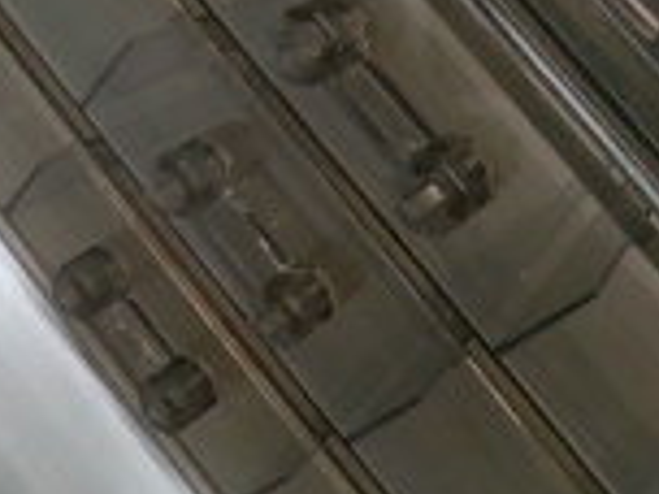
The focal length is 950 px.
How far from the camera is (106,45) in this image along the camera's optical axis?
0.150 m

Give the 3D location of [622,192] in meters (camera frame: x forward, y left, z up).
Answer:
(0.124, -0.037, 0.007)

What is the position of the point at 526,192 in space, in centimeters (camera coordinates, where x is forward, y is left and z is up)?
(12.9, -2.6, 0.7)

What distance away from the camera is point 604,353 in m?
0.133

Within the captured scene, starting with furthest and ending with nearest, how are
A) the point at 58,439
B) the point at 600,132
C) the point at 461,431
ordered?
1. the point at 58,439
2. the point at 461,431
3. the point at 600,132

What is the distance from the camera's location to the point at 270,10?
0.444 ft

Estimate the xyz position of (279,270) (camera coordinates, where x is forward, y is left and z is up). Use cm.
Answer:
(14.9, 0.8, -0.4)

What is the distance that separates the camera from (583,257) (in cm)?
12.9

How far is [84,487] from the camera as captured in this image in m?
0.167

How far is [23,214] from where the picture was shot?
0.174 meters

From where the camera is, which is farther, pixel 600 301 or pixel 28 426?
pixel 28 426

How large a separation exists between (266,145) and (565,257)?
46mm

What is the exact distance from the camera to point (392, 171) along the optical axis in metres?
0.135

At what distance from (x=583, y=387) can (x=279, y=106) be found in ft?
0.192

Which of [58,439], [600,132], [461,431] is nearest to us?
[600,132]

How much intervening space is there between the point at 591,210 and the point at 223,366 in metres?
0.069

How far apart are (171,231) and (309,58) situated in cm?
4.5

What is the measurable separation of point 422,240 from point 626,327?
2.9 centimetres

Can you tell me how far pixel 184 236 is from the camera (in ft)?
0.510

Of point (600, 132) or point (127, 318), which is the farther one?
point (127, 318)

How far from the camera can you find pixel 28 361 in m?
0.172

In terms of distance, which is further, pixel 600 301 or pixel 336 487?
pixel 336 487
